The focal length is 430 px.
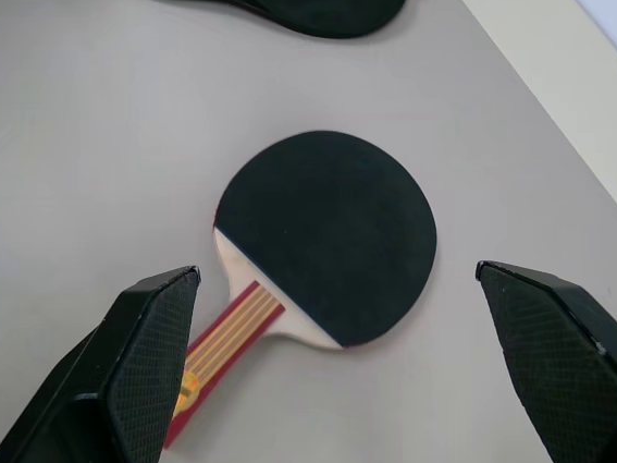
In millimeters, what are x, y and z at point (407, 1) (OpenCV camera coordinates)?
(95, -221, 420)

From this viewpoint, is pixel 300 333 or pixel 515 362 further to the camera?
pixel 300 333

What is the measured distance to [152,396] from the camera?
2.88 inches

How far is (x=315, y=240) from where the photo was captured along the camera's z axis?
26.8 centimetres

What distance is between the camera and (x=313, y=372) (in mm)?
241

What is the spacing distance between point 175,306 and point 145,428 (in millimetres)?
25

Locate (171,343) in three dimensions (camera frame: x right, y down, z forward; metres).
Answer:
(-0.027, 0.022, 0.084)

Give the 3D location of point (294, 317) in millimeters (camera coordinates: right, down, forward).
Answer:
(-8, 49, 243)

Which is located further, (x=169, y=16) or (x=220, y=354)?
(x=169, y=16)

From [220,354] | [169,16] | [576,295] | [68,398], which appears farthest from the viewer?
[169,16]

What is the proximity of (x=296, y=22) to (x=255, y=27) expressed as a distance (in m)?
0.035

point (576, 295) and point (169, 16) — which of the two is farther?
point (169, 16)

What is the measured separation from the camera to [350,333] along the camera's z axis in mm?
249

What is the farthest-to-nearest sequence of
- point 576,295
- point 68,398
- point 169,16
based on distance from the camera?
point 169,16
point 576,295
point 68,398

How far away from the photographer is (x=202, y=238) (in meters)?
0.269

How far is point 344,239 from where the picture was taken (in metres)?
0.275

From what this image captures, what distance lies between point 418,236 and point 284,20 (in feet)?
0.689

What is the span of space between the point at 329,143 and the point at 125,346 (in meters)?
0.256

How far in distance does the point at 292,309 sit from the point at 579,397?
0.602 ft

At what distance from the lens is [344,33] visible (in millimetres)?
374

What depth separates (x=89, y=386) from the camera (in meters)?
0.059

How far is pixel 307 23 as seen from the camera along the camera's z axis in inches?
14.28

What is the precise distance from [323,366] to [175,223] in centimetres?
12.5
